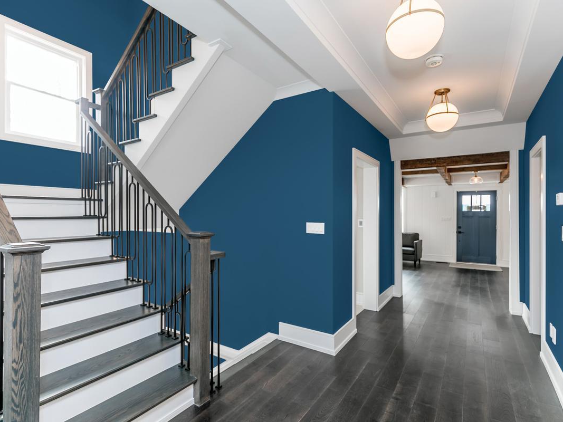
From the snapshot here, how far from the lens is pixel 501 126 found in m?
4.49

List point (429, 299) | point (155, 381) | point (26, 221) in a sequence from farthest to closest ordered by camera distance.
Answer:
1. point (429, 299)
2. point (26, 221)
3. point (155, 381)

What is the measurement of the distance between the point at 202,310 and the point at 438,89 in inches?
138

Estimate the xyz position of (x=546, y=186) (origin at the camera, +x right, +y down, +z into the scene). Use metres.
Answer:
(2.42, -0.22, 2.92)

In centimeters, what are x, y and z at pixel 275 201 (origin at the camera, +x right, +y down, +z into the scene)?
(-8, -11, 362)

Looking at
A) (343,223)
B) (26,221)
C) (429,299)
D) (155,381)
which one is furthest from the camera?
(429,299)

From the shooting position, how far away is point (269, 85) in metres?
3.41

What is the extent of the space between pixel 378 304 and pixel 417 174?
552cm

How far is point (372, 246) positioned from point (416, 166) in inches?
112

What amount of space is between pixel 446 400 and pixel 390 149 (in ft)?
12.9

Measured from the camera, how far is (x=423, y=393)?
247 cm

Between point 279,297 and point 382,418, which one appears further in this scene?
point 279,297

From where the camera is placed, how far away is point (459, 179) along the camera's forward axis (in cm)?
937

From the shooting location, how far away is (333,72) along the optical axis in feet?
9.14

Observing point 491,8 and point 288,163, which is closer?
point 491,8

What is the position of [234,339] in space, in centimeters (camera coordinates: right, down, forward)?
(-62, 168, 404)

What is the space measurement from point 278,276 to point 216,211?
1277mm

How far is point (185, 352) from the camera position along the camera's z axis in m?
4.17

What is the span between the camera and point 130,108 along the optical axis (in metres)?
3.57

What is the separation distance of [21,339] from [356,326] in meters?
3.39

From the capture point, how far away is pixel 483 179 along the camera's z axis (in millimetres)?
8619

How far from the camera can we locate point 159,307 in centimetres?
275

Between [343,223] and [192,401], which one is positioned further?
[343,223]
